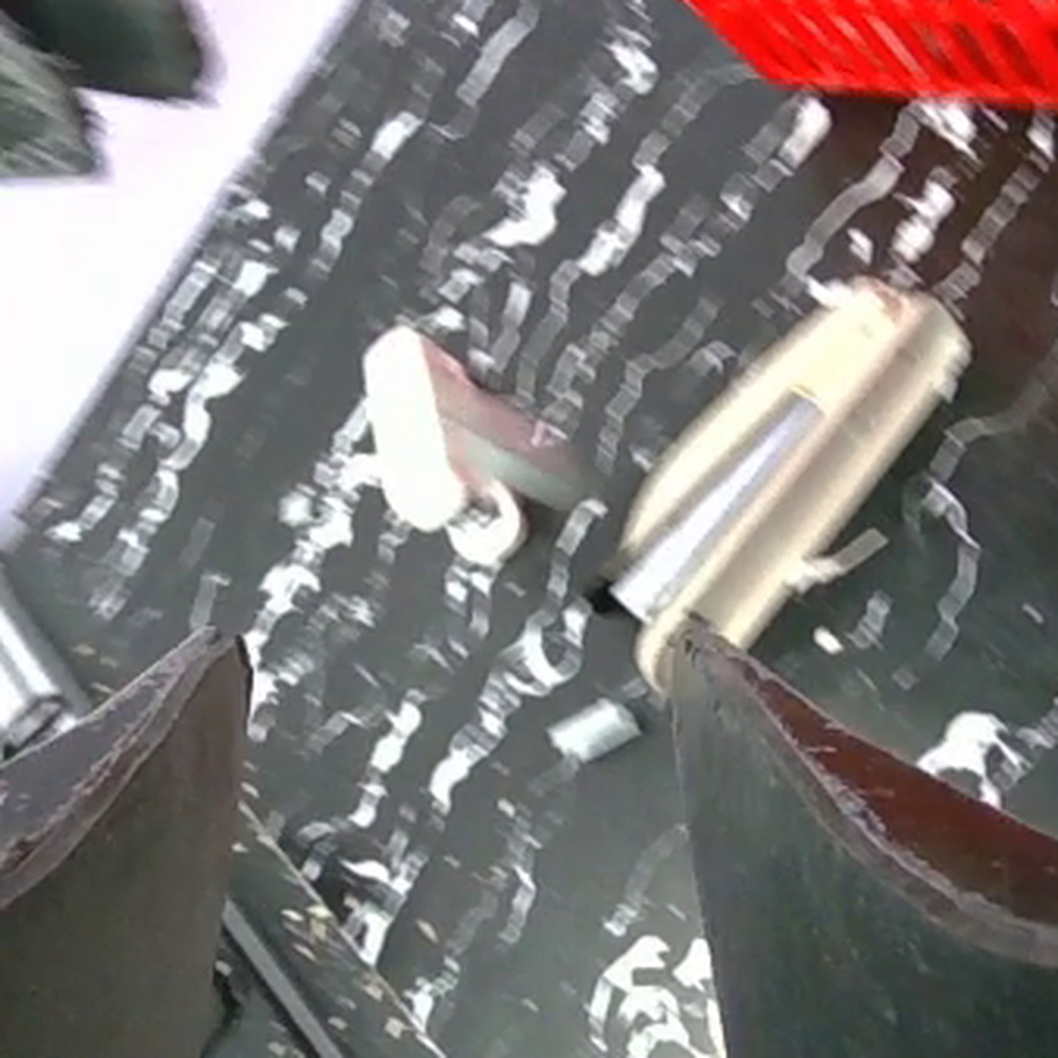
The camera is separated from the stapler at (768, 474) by 407 mm.
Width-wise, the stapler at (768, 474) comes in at 61 mm.
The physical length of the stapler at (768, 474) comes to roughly 143 mm.
